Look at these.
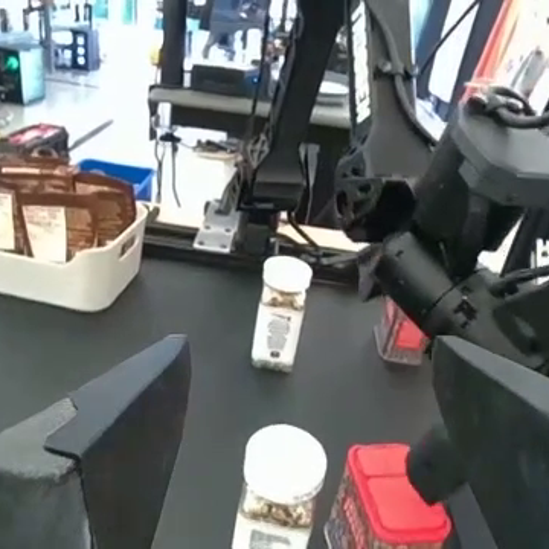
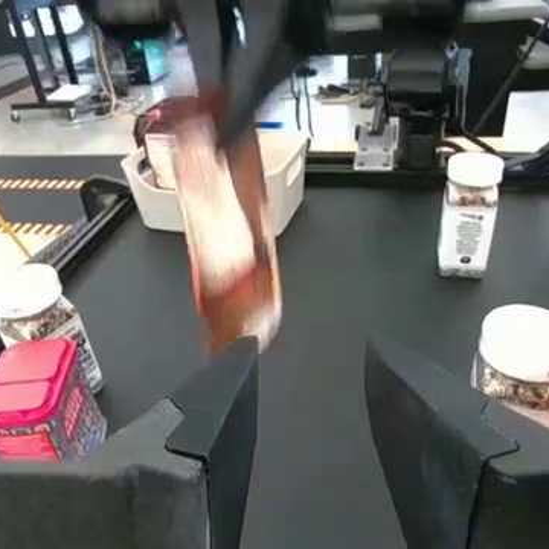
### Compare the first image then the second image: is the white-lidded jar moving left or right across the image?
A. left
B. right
B

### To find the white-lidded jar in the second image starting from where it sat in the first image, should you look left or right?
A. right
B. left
A

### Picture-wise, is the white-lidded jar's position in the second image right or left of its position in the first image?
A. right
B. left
A

